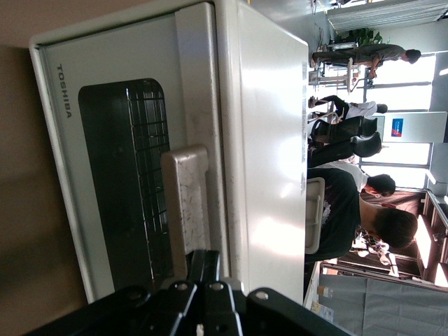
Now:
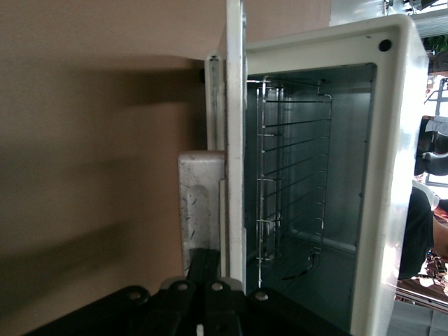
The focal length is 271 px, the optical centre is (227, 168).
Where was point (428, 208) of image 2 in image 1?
[354, 187]
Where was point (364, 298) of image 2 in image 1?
hidden
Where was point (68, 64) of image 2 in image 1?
out of view
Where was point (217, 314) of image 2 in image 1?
on the gripper
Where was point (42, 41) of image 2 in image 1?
out of view
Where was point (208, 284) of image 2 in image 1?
on the gripper
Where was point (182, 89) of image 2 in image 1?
[7, 86]
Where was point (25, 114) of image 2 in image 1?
out of view
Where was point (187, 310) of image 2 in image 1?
on the gripper
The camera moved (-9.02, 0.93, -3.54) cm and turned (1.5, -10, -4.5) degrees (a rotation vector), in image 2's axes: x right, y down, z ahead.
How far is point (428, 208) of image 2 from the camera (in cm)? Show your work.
In image 1: (354, 187)
Lens distortion: small
With the camera's turn undone = (354, 187) rotated by (-1.5, 10, 4.5) degrees = (415, 210)
Disparity in x = 415 − 428 = -13 px
Pixels from centre = 415 − 227 = 188 px
Depth = (focal length × move right − pixels from centre × move ahead) ÷ disparity = (271 × (-9.02) − 188 × (-3.54)) ÷ (-13) = (-2444.42 − (-665.52)) ÷ (-13) = -1778.9 ÷ (-13) = 136.8 cm
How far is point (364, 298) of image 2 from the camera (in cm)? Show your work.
In image 1: hidden, so can't triangulate
Estimated depth ≈ 21.9 cm
